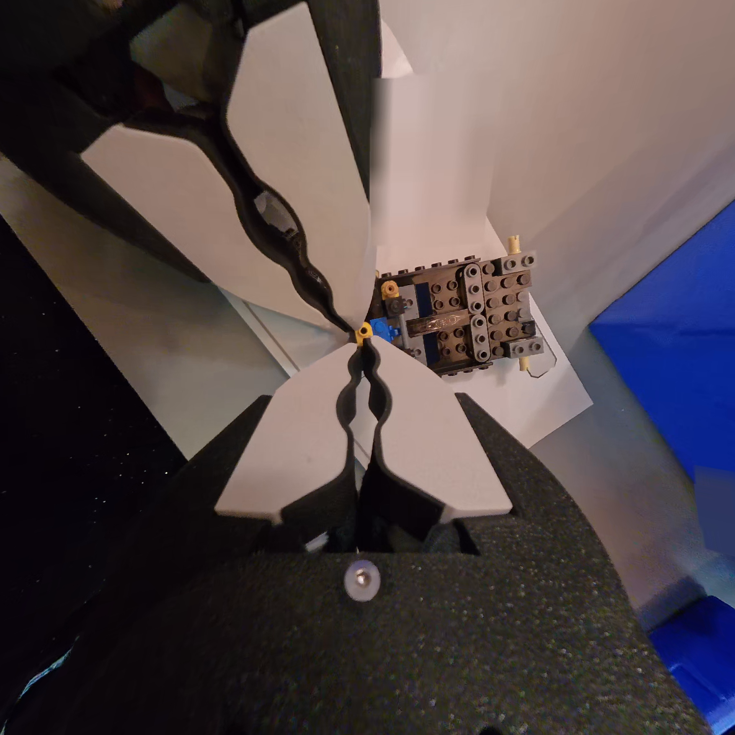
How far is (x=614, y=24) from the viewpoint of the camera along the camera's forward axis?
14.7 centimetres

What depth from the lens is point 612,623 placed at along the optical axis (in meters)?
0.05

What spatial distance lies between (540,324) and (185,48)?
0.18 meters

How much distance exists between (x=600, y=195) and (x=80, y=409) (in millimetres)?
291

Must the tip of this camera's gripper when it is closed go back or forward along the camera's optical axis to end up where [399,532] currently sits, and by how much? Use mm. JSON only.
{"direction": "forward", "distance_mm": 28}

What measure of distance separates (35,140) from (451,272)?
0.14 meters

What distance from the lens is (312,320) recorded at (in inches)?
4.70

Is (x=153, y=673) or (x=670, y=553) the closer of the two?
(x=153, y=673)

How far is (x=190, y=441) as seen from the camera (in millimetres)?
159

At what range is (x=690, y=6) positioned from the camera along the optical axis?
15.0 cm

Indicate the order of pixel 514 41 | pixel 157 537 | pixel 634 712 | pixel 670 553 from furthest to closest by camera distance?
pixel 670 553
pixel 514 41
pixel 157 537
pixel 634 712

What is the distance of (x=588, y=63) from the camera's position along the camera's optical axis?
0.489 ft

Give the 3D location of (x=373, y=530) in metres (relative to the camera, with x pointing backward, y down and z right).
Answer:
(-0.175, 0.093, 0.003)

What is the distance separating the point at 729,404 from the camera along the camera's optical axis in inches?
4.86

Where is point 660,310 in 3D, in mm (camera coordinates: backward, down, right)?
(-139, -26, 132)

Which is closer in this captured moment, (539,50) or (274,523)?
(274,523)

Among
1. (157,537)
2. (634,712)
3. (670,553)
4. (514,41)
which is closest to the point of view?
(634,712)

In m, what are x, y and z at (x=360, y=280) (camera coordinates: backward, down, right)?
(-0.109, -0.031, -0.003)

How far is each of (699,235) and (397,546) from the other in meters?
0.23

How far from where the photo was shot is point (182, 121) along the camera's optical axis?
7.8 cm

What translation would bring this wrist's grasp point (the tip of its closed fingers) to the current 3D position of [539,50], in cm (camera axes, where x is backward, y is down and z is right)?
(-0.2, -14.0, 8.3)

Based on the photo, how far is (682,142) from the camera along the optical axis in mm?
162

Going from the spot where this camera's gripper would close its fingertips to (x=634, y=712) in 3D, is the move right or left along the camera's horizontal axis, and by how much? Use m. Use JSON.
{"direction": "right", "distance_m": 0.034}

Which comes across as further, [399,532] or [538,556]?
[399,532]

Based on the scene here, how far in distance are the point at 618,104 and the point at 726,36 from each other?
6.4cm

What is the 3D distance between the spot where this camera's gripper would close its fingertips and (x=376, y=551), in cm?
11.9

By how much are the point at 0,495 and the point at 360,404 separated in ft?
0.60
